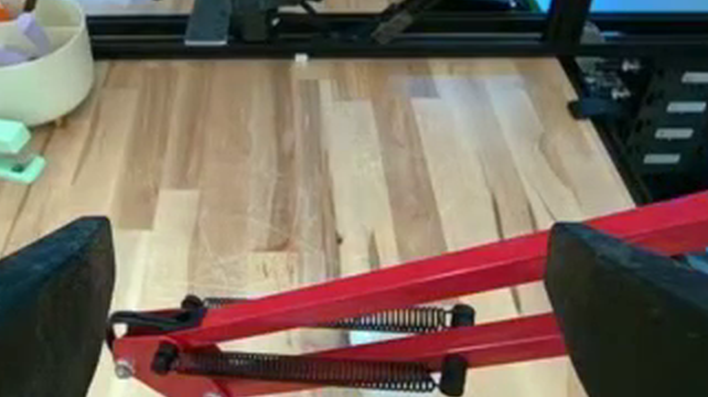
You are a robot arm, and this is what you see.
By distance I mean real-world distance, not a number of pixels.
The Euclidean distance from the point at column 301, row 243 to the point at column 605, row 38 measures 47.8 centimeters.
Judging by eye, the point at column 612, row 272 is 9.5 centimeters from the camera.
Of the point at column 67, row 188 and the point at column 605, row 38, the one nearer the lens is the point at column 67, row 188.
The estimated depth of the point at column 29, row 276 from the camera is 8.0 centimeters.
